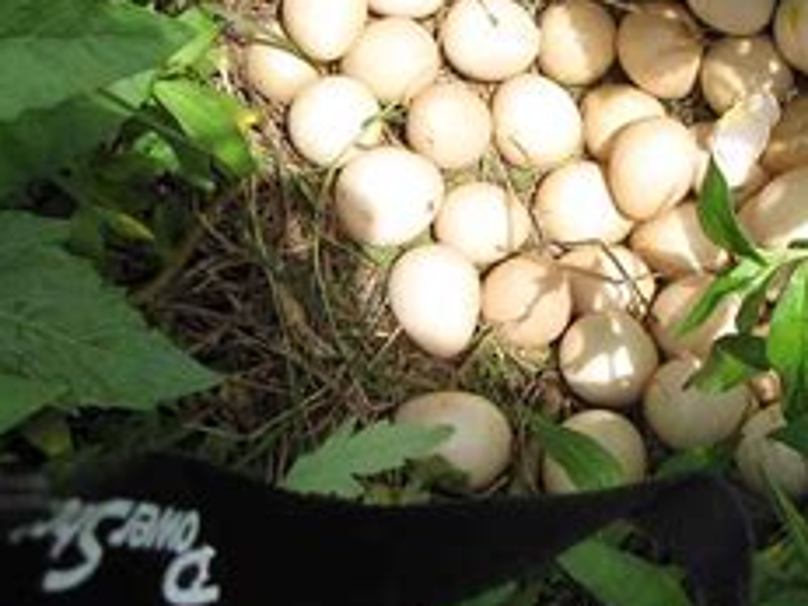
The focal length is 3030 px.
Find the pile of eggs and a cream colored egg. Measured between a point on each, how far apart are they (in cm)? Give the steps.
Pile of eggs: pixel (582, 120), depth ≈ 146.4 cm
Cream colored egg: pixel (466, 432), depth ≈ 135.7 cm
Difference across the image ≈ 14.9 cm
Depth difference = 146.4 − 135.7 = 10.7 cm
Distance = √(difference across the image² + depth difference²) = √(14.9² + 10.7²) = 18.3 cm
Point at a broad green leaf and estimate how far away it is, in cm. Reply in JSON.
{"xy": [29, 320], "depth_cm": 114.4}
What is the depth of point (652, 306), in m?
1.428
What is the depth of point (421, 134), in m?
1.425
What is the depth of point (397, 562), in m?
0.907
